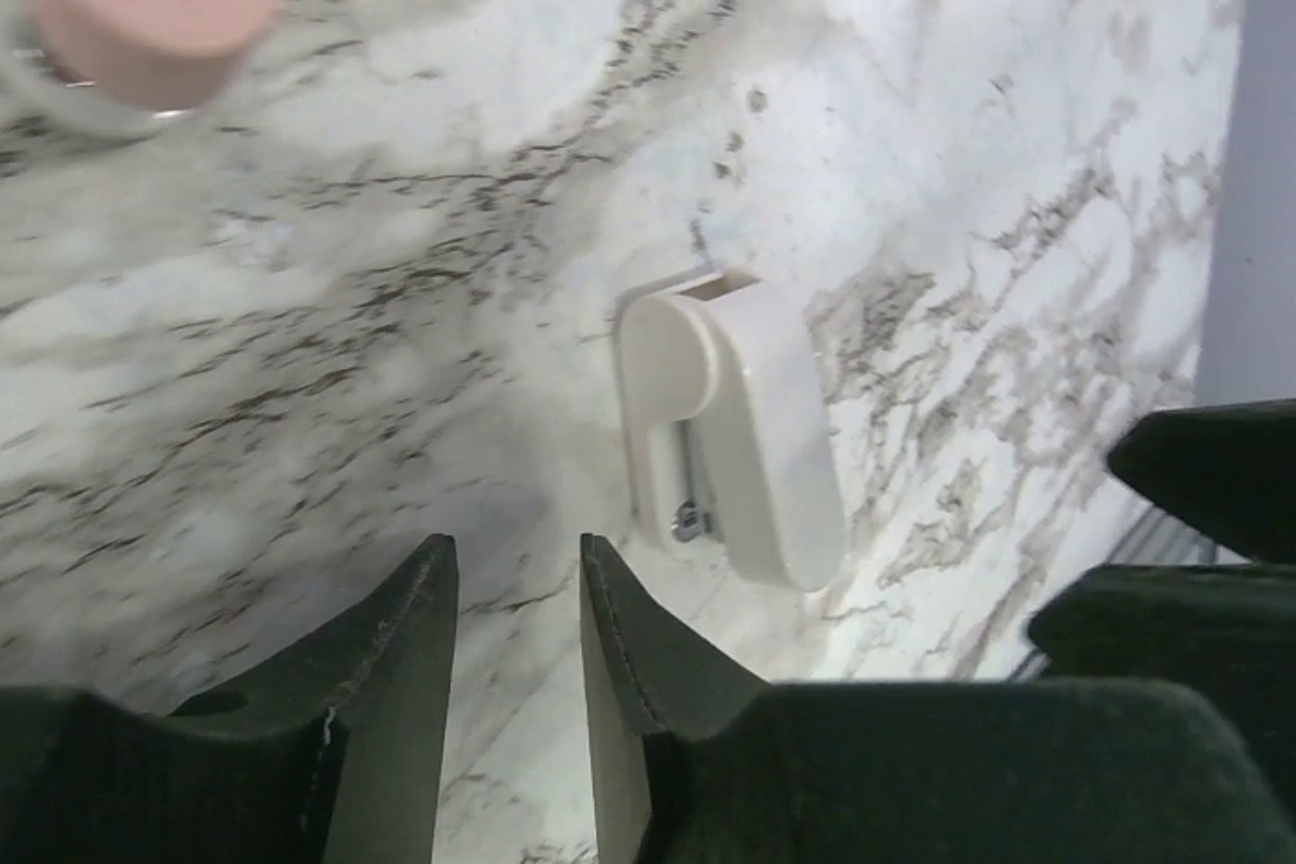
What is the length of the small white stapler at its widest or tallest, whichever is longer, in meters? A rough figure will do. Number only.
0.07
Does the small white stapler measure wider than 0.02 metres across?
yes
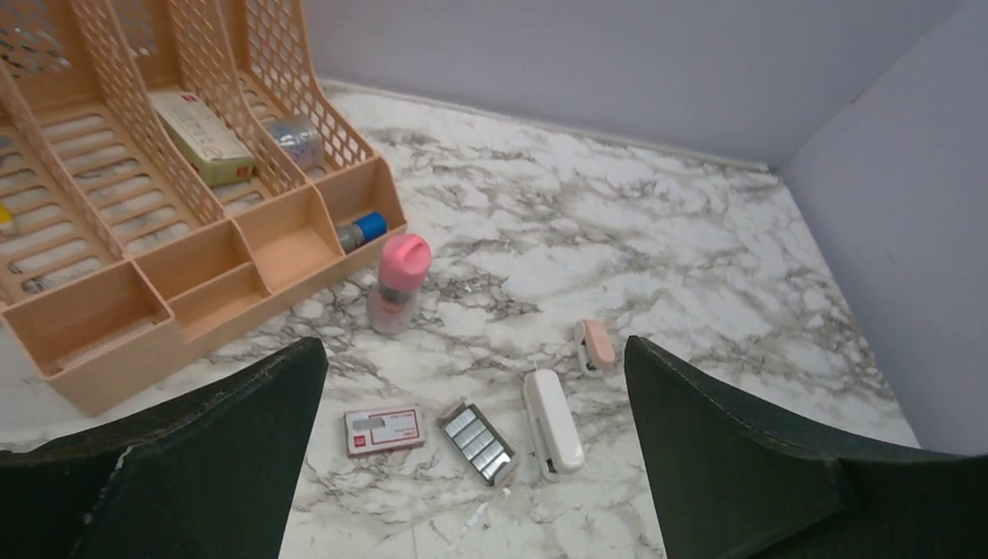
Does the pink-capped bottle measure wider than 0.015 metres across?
yes
